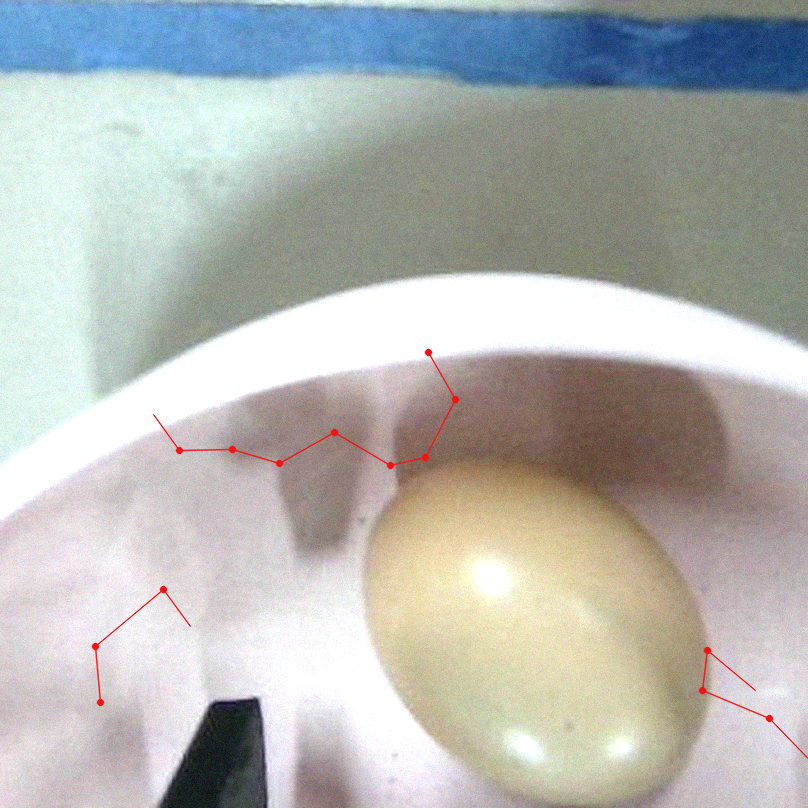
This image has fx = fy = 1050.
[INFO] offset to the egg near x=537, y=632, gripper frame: 0.2 centimetres to the left, then 2.4 centimetres up, then 2.0 centimetres back
